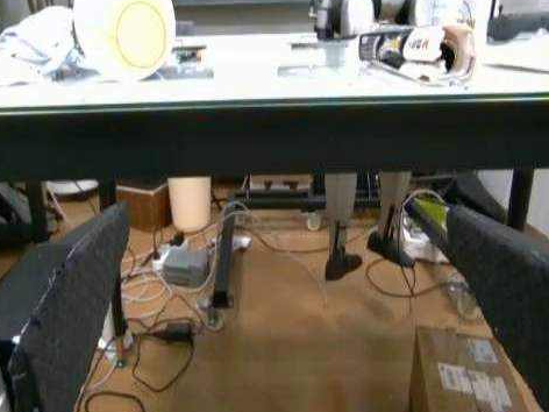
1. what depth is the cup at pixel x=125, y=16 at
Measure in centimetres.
36.0
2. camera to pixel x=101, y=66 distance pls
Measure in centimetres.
35.1
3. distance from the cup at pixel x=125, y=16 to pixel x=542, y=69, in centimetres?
39.0
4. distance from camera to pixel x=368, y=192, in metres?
2.175
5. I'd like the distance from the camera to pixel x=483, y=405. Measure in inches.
33.7
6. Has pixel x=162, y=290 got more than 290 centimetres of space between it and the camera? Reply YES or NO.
NO
